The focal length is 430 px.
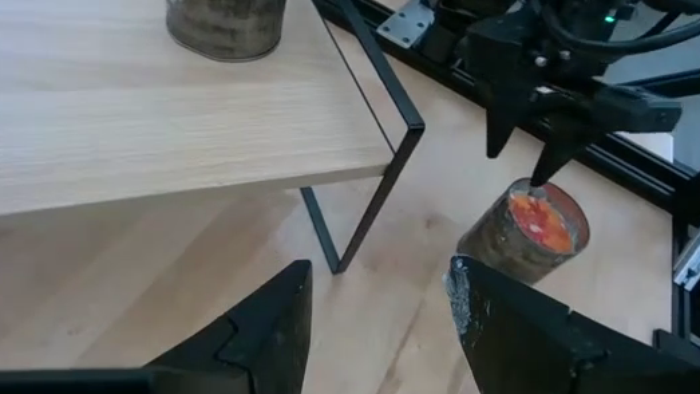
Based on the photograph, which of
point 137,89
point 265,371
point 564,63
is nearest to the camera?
point 265,371

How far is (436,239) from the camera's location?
0.427 metres

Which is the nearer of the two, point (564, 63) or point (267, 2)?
point (267, 2)

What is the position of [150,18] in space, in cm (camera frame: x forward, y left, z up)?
(28.4, 13.3, 12.0)

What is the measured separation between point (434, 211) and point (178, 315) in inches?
10.28

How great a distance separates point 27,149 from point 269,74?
0.142m

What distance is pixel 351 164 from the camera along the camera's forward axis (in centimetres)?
25.4

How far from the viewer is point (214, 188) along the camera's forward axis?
0.723 feet

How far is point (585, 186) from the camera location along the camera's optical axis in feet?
1.767

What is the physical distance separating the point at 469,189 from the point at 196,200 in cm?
33.5

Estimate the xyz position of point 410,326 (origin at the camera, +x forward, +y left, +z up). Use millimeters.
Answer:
(364, -50, -108)

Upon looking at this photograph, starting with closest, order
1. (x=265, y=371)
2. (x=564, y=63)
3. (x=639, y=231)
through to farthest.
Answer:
(x=265, y=371)
(x=564, y=63)
(x=639, y=231)

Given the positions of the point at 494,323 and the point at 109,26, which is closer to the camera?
the point at 494,323

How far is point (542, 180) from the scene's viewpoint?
1.214ft

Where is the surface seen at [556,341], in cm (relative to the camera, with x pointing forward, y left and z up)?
(6.4, -3.0, -2.1)

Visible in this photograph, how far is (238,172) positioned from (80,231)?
0.192 meters

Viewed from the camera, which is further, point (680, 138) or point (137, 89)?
point (680, 138)

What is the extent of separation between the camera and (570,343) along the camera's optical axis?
6.3cm

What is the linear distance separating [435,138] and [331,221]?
7.35 inches

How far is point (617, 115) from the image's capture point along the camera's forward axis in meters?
0.292

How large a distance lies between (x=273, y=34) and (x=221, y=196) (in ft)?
0.407

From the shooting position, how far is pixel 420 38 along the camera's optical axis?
0.591 metres

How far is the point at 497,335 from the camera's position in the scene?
0.081 meters
